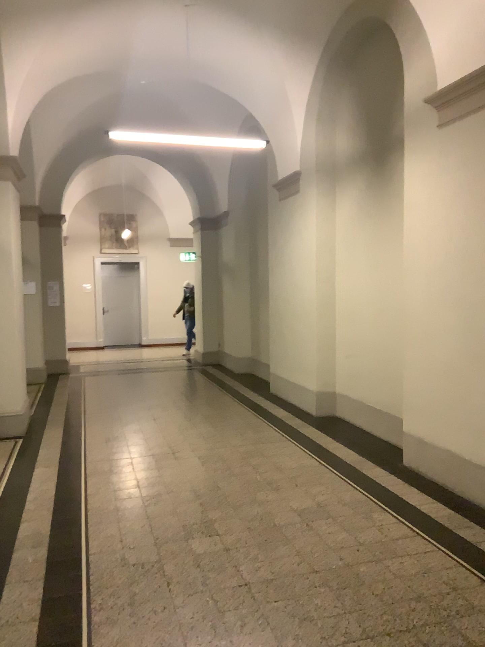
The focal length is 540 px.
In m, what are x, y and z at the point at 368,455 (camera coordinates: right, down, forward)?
(1.15, 1.25, 4.88)

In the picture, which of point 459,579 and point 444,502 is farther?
point 444,502

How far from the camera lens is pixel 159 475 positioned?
14.8 ft

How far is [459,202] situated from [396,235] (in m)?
0.78

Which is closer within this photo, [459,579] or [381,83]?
[459,579]

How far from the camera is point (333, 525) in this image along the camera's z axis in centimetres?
354

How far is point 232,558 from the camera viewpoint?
10.3 ft

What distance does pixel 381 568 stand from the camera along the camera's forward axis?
300 centimetres

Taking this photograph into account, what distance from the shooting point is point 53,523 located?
143 inches

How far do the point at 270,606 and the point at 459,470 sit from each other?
6.44 feet

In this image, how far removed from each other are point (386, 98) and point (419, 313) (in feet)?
6.21

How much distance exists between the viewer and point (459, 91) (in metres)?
3.83

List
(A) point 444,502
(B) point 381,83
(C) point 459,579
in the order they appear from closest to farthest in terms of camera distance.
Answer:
(C) point 459,579
(A) point 444,502
(B) point 381,83

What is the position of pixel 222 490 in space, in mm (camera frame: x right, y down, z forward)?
(-148, 1340, 4156)

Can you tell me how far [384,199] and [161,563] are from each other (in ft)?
11.2

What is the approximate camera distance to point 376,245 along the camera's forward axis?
15.9ft

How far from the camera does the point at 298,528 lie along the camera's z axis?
350 cm

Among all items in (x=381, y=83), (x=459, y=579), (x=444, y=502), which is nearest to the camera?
(x=459, y=579)

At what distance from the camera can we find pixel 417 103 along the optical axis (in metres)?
4.41

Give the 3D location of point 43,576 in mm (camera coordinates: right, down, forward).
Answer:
(-1096, 1434, 2975)

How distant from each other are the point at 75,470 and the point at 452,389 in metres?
3.15

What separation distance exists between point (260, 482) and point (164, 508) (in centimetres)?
83
